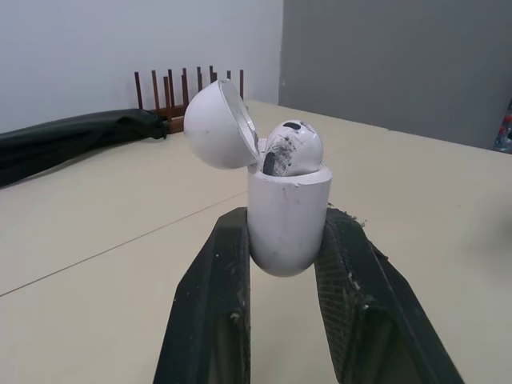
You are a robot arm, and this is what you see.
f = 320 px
Could a parallel gripper set to 4 centimeters close around the lid at column 219, row 127? -> Yes
